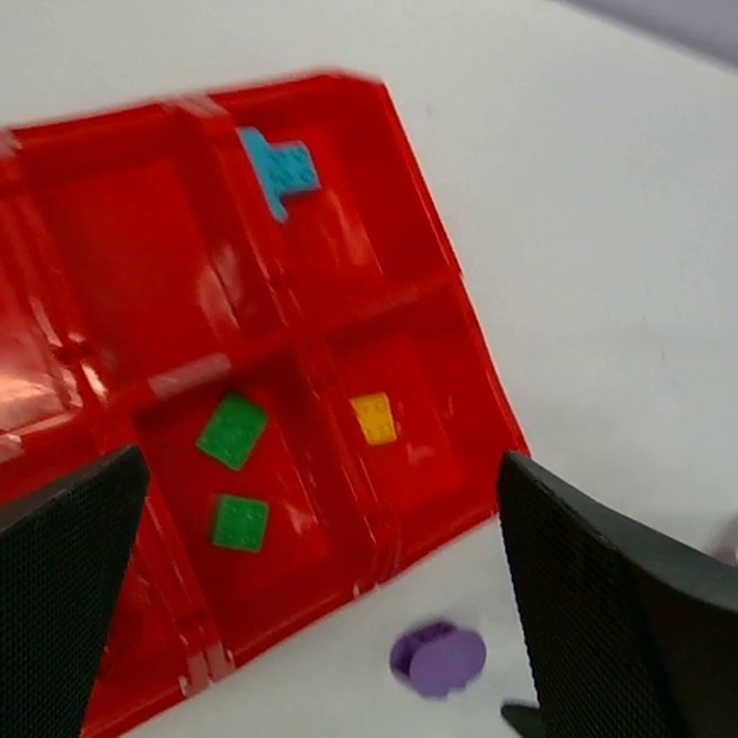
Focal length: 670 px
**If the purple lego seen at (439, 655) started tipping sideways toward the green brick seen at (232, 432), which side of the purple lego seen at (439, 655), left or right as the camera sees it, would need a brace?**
left

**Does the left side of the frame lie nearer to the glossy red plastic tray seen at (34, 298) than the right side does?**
yes

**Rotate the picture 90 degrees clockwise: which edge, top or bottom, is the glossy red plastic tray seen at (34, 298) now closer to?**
top

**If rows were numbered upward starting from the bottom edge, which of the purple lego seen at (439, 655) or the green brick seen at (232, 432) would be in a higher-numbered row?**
the green brick

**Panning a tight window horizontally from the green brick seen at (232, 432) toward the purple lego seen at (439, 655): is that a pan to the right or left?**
right

